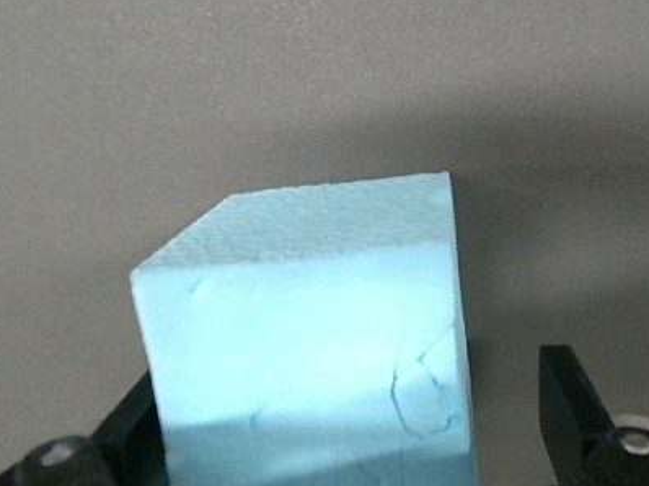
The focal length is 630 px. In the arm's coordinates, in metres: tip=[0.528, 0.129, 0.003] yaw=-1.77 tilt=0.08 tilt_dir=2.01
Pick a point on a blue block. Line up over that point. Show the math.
Blue block: pixel (302, 322)
Where the gripper would land: (376, 372)
Gap right in the picture ≈ -0.002 m
Gap up in the picture ≈ 0.044 m
Picture right, in the arm's axes = (cos(yaw), sin(yaw)) = (cos(-1.77), sin(-1.77)) = (-0.198, -0.980)
Picture up, in the arm's axes = (-sin(yaw), cos(yaw)) = (0.980, -0.198)
Move = gap right × picture right + gap up × picture up = -0.002 × (-0.198, -0.980) + 0.044 × (0.980, -0.198) = (0.044, -0.007) m
Target = tip + move = (0.528, 0.129) + (0.044, -0.007) = (0.572, 0.122) m
Length of the move = √(0.044² + (-0.007)²) = 0.045 m
Lined up before the move (within 0.02 m)? 0.045 ≥ 0.02, so no
